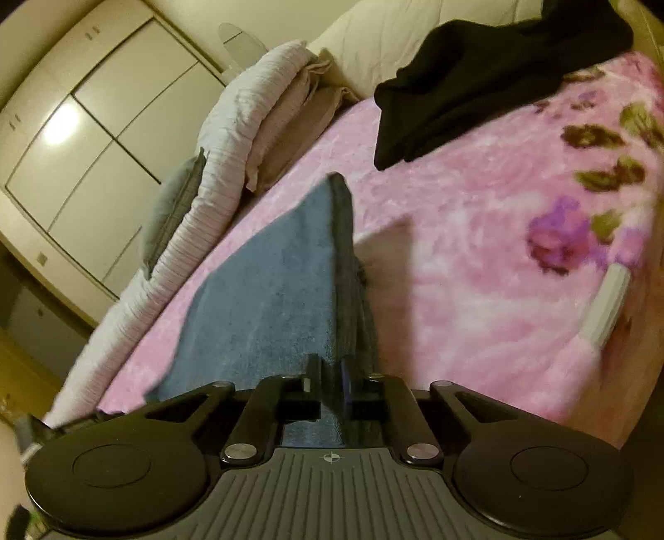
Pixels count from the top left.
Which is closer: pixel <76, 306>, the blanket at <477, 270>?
Should be the blanket at <477, 270>.
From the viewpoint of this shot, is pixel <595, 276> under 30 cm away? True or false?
True
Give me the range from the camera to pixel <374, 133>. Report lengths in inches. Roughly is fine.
The depth is 22 in.
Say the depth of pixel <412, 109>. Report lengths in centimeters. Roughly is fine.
Around 38 cm.
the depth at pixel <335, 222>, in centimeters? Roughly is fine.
Around 21 cm.
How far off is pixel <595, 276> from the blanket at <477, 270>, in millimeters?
Approximately 82 mm.
